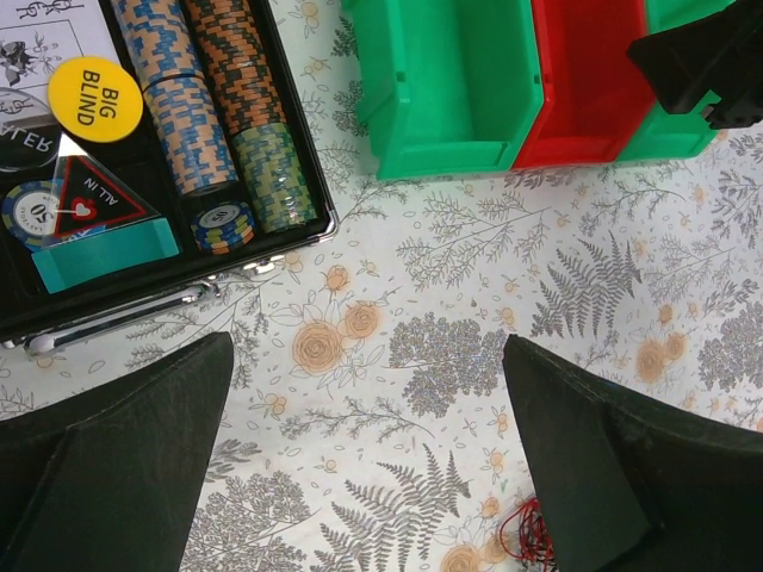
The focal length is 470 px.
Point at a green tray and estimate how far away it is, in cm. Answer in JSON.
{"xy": [451, 101], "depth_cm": 40.4}
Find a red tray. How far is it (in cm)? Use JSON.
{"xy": [600, 98], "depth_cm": 42.7}
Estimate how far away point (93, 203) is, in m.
0.289
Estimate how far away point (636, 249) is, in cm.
48.8
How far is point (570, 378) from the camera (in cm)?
10.3
